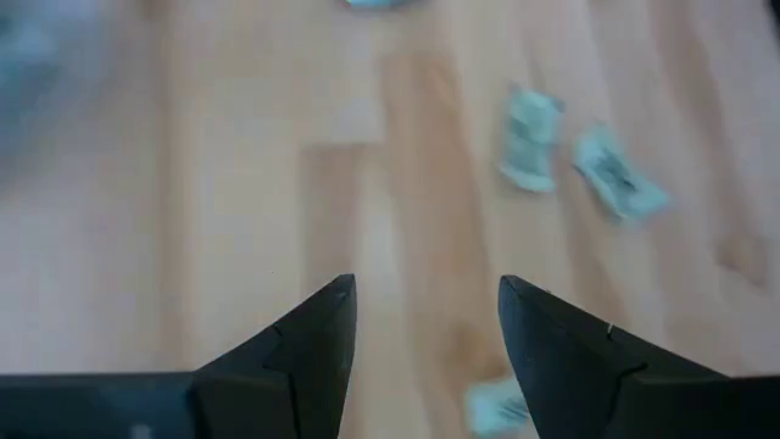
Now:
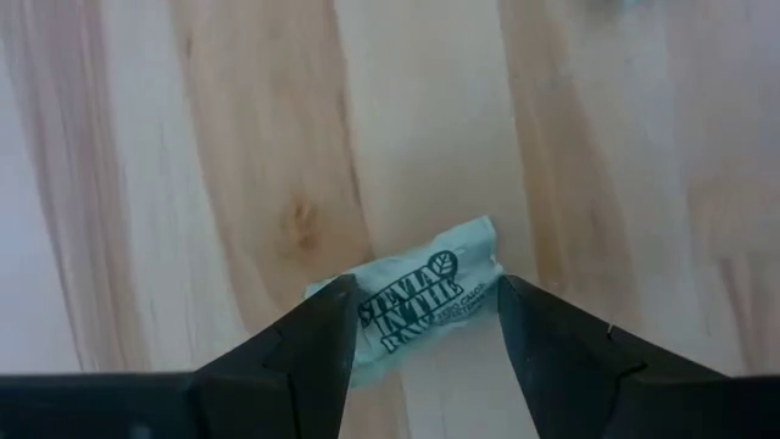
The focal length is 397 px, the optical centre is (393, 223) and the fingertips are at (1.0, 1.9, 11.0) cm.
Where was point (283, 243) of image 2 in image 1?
[453, 354]
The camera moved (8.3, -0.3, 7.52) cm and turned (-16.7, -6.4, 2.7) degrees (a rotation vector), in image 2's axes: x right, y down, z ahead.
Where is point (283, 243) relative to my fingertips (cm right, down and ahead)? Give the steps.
In image 1: (453, 354)
Lens distortion: small
Without the rotation = (453, 354) rotated by (16.7, 6.4, -2.7) degrees = (499, 231)
Shift in x = 499 − 283 = 216 px
Pixels from centre = 499 − 393 = 106 px
Depth = (focal length × move right − pixels from centre × move ahead) / shift = (397 × 8.3 − 106 × 7.52) / 216 = (3295.1 − 797.12) / 216 = 2497.98 / 216 = 11.6 cm
Right of the camera = (x − centre x) × depth / focal length = (283 − 393) × 11.6 / 397 = -3.2 cm
Down from the camera = (y − centre y) × depth / focal length = (243 − 223) × 11.6 / 397 = 0.6 cm
Offset = (right, down, depth) − fingertips = (-3.2, 0.6, 11.6) − (1.0, 1.9, 11.0) = (-4.2, -1.3, 0.6) cm
Would the fingertips close on that exact spot? maybe
